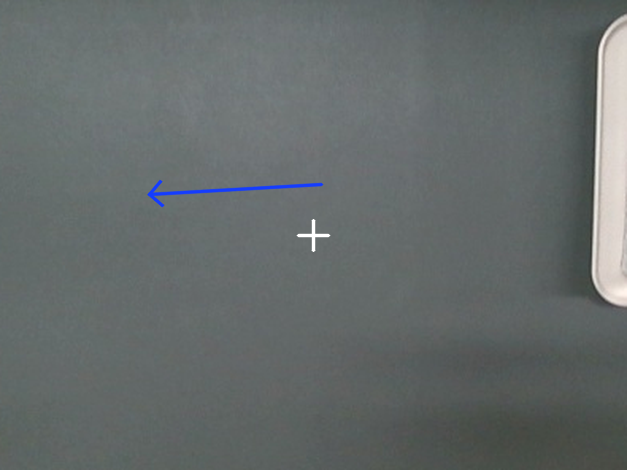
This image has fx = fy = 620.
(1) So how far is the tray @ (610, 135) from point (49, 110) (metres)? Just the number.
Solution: 0.525
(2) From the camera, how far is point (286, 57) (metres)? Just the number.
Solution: 0.584
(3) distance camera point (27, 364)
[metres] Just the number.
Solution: 0.639
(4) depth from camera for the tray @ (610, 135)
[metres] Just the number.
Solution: 0.558
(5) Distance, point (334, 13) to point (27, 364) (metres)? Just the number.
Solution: 0.458
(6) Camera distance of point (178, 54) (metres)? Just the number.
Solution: 0.594
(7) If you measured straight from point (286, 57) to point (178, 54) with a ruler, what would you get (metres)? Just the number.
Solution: 0.100
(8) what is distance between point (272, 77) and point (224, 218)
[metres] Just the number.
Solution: 0.139
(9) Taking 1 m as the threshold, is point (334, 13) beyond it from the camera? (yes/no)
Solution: No.
